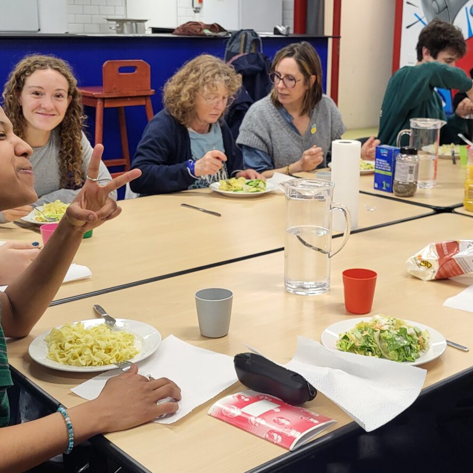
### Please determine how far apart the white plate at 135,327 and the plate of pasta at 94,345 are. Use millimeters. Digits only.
145

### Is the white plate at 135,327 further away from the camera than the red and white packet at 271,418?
yes

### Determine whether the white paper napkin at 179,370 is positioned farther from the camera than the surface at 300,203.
no

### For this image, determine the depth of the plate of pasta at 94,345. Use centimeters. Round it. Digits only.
188

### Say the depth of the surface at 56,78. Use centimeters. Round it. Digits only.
330

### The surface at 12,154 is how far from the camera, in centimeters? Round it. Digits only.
176

